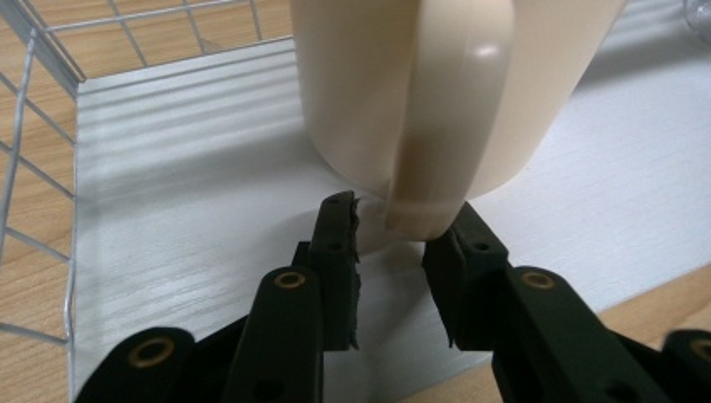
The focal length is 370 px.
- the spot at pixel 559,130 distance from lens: 14.2 centimetres.
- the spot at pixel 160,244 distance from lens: 11.5 centimetres.
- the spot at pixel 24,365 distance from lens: 11.0 centimetres.
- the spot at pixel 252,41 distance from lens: 18.6 centimetres.
